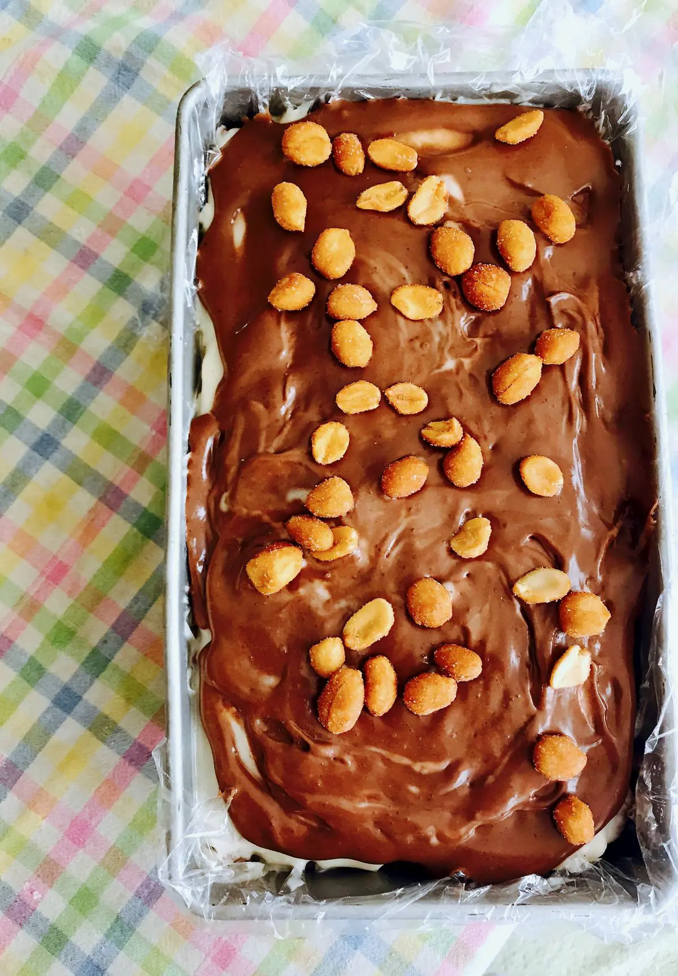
What's the camera's distance to the dessert in pan? A rough figure will do. Reply in plain English.
Close to 36 centimetres.
What distance is the point at 83,735 from the camera at? A rough figure will do. Reply in plain English.
It's about 41 centimetres away.
The point at 147,146 farther than the roasted peanut @ 341,701 by? A rough figure will do. Reply in plain English.
Around 8 centimetres, I think.
What depth does the camera see the point at 440,65 at? A rough figure will do. Reply in plain English.
Close to 39 centimetres.
How far does the point at 79,194 lie from the point of view of this shot? A rough figure will do. Reply in plain English.
The depth is 43 centimetres.
distance from the dessert in pan @ 421,485 to the roasted peanut @ 341,701? A rough figure will do. Reply in plain English.
I'd say 6 centimetres.
